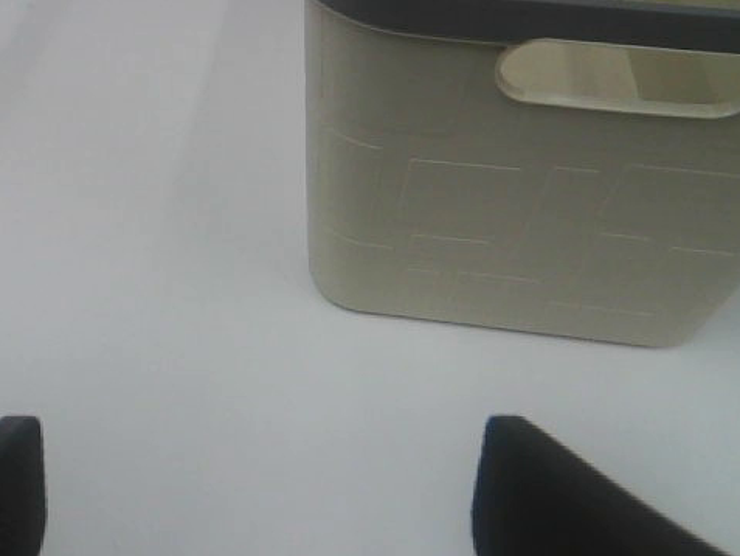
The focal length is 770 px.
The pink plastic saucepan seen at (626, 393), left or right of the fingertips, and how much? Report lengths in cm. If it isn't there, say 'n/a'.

n/a

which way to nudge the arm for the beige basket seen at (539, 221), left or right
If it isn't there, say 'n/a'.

Right, as far as I can tell.

